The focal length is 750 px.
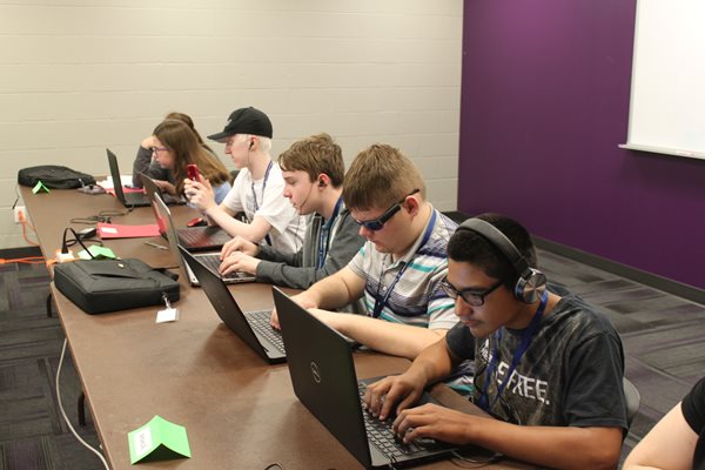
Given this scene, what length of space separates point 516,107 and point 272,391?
466 centimetres

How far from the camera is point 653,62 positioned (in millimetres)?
4531

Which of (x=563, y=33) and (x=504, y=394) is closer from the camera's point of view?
(x=504, y=394)

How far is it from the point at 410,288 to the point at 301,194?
0.66 metres

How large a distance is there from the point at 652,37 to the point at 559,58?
889mm

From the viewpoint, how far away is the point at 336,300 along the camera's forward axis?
2.21 meters

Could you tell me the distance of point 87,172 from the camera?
220 inches

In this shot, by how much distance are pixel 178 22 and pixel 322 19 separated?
1.16 metres

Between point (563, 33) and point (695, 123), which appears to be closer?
point (695, 123)

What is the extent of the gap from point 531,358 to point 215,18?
482 cm

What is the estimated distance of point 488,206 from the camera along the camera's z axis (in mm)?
6414

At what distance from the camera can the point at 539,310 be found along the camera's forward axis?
145cm

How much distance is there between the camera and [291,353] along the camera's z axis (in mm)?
1554

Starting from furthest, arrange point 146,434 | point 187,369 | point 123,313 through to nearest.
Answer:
point 123,313 > point 187,369 > point 146,434

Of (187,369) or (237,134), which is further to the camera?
(237,134)

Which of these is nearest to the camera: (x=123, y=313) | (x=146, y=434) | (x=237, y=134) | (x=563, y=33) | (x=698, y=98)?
(x=146, y=434)

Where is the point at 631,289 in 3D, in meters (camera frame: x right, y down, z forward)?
(1.75, 0.34, 4.68)

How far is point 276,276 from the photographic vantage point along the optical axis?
2445 millimetres

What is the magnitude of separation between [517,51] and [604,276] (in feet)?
6.38

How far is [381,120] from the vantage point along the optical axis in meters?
6.41

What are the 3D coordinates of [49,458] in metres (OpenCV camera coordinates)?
(-1.12, 0.83, 2.77)

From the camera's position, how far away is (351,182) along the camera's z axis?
1.92m

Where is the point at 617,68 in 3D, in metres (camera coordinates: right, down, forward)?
(1.72, -1.08, 4.83)
